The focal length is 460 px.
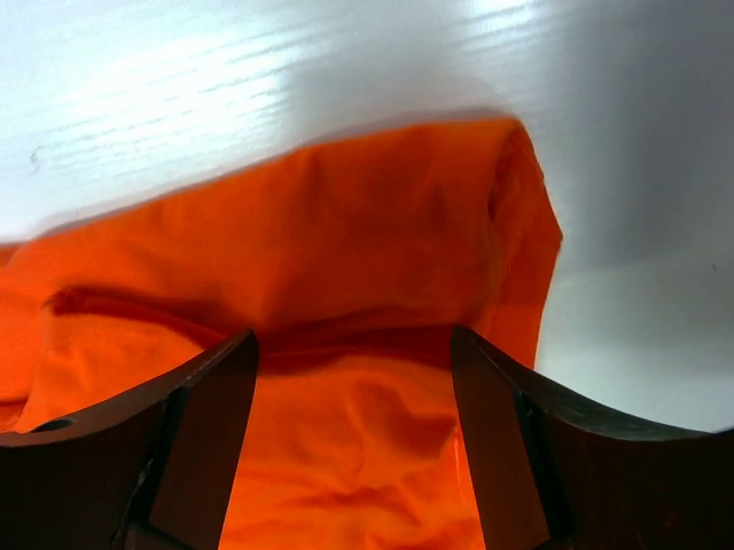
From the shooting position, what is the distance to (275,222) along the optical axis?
0.14 meters

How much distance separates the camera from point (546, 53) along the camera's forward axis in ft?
0.41

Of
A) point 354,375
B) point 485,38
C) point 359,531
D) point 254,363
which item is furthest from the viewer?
point 359,531

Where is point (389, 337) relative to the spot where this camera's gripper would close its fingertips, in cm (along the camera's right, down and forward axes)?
(1.3, 0.2, 1.8)

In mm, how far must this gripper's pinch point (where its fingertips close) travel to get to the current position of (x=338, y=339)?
20

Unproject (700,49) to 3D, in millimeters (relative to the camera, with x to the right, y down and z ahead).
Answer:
(89, -61, 120)

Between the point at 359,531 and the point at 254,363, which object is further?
the point at 359,531

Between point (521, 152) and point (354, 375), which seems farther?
point (354, 375)

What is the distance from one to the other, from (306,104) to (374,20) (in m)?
0.03

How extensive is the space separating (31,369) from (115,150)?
0.347ft

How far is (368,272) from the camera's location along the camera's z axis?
0.492ft

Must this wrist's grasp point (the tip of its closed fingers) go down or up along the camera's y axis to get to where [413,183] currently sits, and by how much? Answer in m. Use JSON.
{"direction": "up", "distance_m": 0.047}

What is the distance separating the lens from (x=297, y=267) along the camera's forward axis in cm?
15.0

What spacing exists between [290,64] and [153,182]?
0.199 ft

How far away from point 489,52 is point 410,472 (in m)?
0.16

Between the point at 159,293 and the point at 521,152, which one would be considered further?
the point at 159,293

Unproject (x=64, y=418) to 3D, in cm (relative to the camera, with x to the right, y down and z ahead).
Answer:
(-5.4, 2.5, 8.0)

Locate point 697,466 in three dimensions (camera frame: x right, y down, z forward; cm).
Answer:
(3.1, 1.8, 4.2)

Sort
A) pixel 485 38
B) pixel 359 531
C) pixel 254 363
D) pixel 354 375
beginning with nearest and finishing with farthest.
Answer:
pixel 485 38, pixel 254 363, pixel 354 375, pixel 359 531

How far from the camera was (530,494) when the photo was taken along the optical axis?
7.7cm

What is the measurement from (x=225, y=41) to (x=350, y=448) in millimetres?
152

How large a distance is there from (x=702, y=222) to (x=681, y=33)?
6.1 centimetres

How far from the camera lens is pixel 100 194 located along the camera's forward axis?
152 millimetres

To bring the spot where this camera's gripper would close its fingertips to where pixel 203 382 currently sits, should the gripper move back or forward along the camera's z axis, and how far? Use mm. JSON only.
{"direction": "back", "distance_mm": 49}

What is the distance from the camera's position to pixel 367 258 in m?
0.15

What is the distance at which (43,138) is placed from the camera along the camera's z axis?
144 mm

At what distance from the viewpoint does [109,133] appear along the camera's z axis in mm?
142
